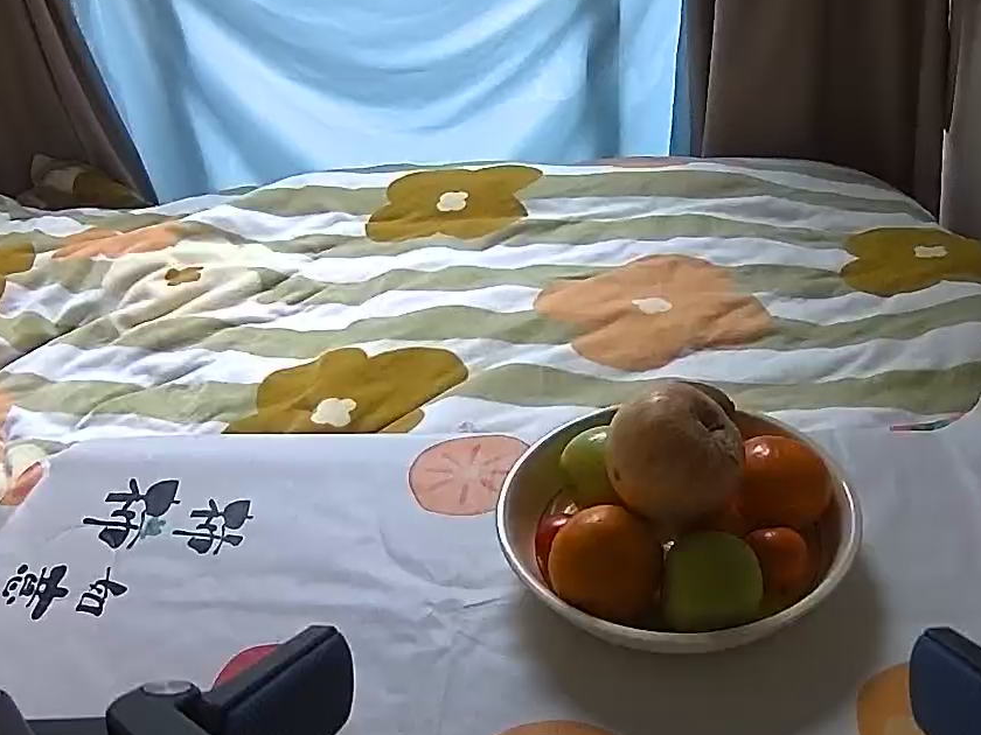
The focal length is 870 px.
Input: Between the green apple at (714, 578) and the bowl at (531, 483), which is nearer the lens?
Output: The green apple.
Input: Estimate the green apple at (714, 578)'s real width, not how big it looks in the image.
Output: 4.9 cm.
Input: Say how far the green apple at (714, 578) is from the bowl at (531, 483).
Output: 14.3 cm.
